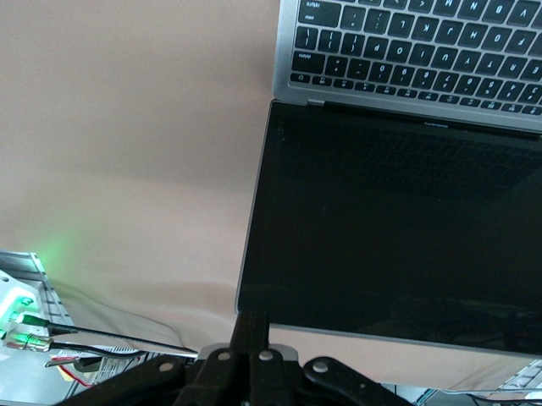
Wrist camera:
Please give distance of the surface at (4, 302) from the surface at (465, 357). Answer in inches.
About 29.2 in.

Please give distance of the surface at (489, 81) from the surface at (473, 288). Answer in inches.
About 7.5 in.

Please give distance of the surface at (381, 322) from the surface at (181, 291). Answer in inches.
About 15.3 in.

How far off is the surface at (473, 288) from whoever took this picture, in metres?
Somewhere near 0.189 m.

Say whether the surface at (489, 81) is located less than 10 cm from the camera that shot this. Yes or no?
No

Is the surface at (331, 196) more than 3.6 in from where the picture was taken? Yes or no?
Yes

